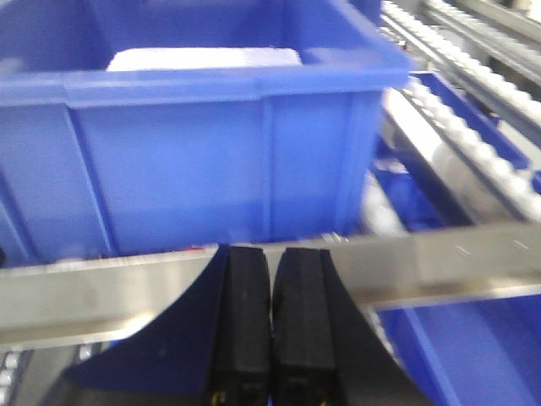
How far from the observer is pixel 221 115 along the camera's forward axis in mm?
307

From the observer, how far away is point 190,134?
0.314 m

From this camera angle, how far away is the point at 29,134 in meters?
0.297

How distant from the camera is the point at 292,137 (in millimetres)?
328

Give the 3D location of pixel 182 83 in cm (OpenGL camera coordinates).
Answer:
(-5.1, 6.5, -27.1)

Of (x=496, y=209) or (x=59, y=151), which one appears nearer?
(x=59, y=151)

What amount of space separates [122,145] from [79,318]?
0.578ft

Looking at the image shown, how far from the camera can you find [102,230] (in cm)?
34.8

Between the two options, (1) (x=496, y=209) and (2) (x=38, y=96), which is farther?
(1) (x=496, y=209)

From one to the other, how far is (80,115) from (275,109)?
0.138 meters

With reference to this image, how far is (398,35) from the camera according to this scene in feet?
3.602

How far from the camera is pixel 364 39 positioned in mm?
348

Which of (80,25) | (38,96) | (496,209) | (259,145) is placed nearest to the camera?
(38,96)

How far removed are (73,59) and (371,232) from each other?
45.1 centimetres

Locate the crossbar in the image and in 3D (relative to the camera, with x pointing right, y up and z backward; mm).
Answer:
[439,263], at (168, -74, -394)

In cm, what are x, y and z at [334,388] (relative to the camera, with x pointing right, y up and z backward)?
(1.3, -3.6, -7.4)

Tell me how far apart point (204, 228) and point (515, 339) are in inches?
31.35

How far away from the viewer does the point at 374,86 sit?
300 millimetres
